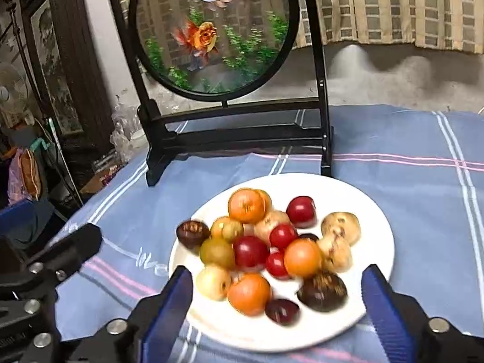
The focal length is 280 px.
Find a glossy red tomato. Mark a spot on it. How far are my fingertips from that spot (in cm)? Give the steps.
Where the fingertips would meet: pixel (281, 273), depth ≈ 12.9 cm
Glossy red tomato: pixel (276, 261), depth ≈ 29.1 cm
Forward = object depth - fingertip depth = 29.1 - 12.9 = 16.2 cm
Right of the fingertips ≈ -0.4 cm
Down from the fingertips ≈ 3.2 cm
Distance = √(forward² + right² + down²) = √(16.2² + (-0.4)² + 3.2²) = 16.5 cm
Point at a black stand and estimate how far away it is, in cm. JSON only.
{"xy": [166, 144], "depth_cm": 54.3}
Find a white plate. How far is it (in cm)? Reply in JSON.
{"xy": [255, 334], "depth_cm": 24.9}
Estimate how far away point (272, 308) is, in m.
0.25
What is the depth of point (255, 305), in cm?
25.1
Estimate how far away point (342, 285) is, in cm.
25.6
